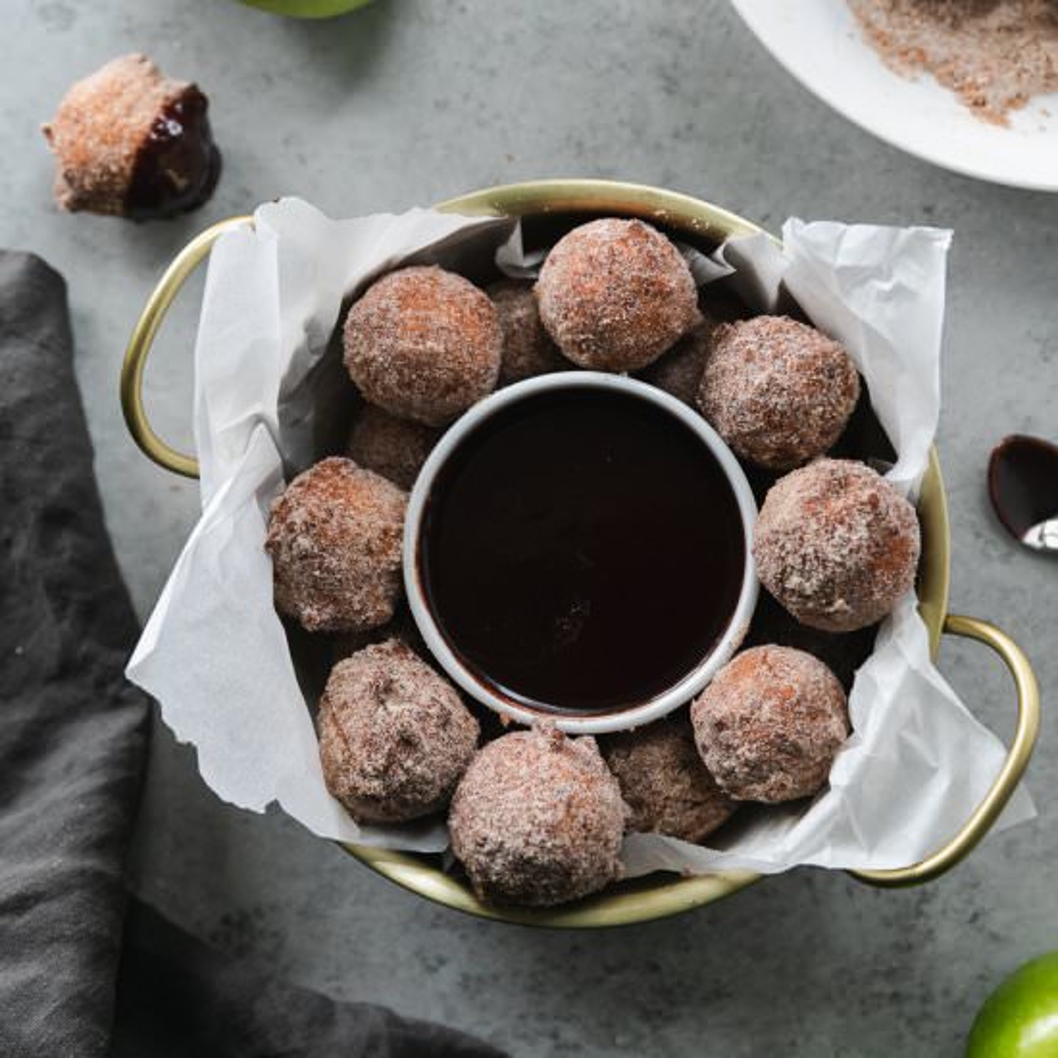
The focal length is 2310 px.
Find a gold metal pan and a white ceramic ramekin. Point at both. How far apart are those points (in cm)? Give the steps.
Gold metal pan: pixel (930, 574), depth ≈ 57.9 cm
White ceramic ramekin: pixel (451, 656), depth ≈ 59.5 cm
Gap in the image plane ≈ 12.2 cm
Depth gap = 59.5 - 57.9 = 1.6 cm
Distance = √(gap in the image plane² + depth gap²) = √(12.2² + 1.6²) = 12.3 cm
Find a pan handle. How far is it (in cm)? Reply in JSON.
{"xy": [1003, 776], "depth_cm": 55.4}
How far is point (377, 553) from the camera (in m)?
0.586
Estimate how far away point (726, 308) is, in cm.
61.4
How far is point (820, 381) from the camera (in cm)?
57.4
